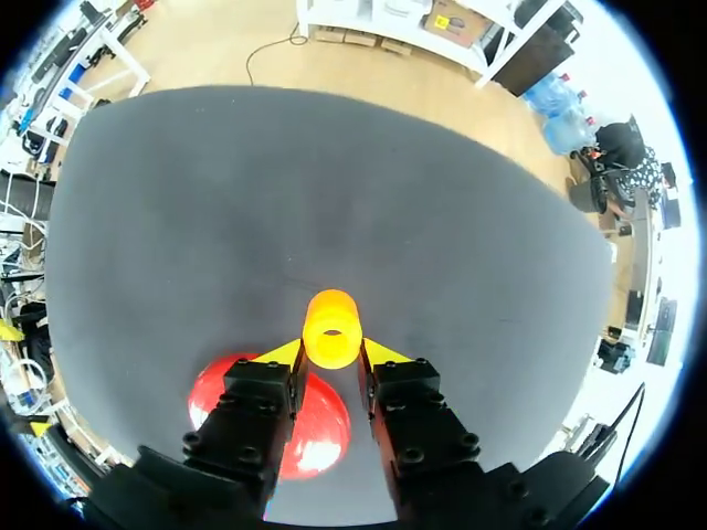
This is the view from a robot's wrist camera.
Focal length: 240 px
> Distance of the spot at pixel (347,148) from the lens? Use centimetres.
Close to 19.1 centimetres.
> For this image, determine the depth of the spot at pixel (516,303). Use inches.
It's about 8.0 inches away.
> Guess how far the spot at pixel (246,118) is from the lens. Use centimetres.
Approximately 18.5 centimetres.
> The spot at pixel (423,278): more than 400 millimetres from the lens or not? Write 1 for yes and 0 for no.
0
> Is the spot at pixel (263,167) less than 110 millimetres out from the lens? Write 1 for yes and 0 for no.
0
